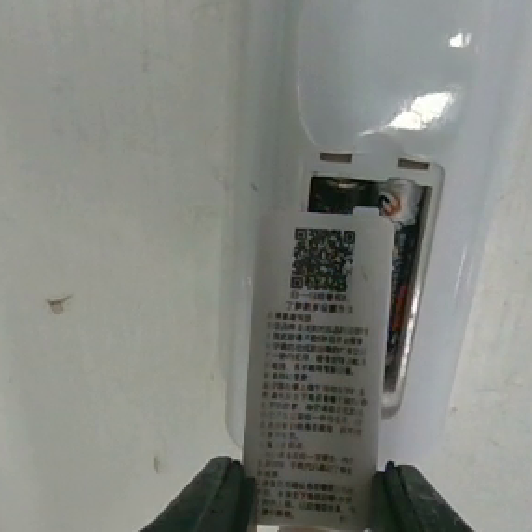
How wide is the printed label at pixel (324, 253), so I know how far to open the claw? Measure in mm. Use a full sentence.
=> A gripper closing on the printed label at pixel (324, 253) needs an opening of about 23 millimetres.
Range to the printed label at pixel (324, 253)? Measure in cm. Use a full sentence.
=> Seen from the camera, the printed label at pixel (324, 253) lies at a depth of 13.5 centimetres.
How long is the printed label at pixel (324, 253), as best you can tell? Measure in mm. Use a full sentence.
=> Lengthwise, the printed label at pixel (324, 253) comes in at around 53 millimetres.
